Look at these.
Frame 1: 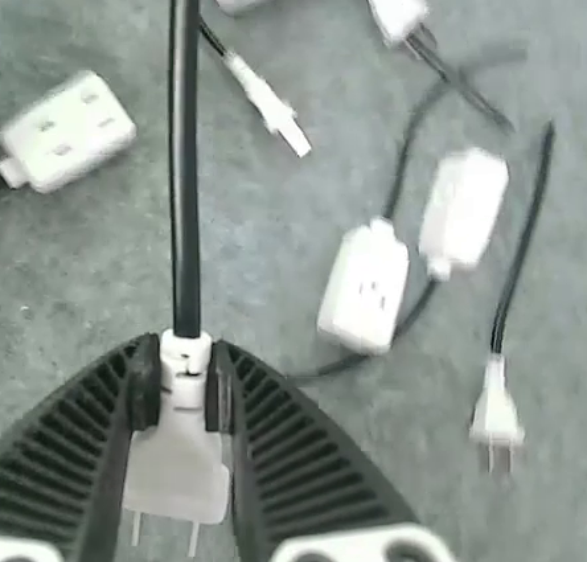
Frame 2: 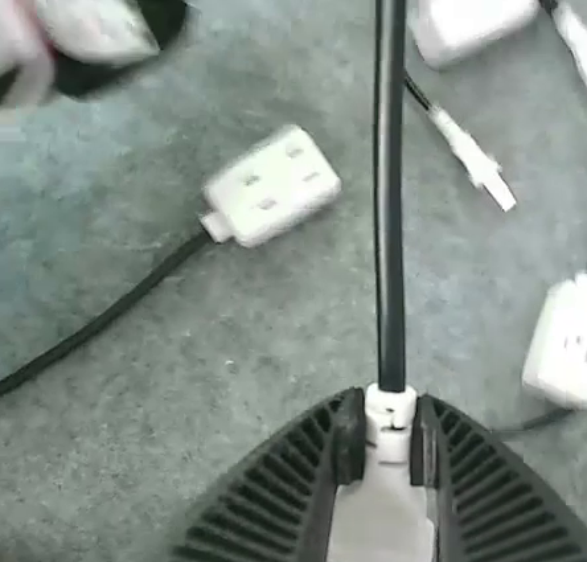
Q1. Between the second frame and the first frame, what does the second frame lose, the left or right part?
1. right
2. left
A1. 1.

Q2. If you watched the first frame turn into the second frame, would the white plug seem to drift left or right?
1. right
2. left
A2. 1.

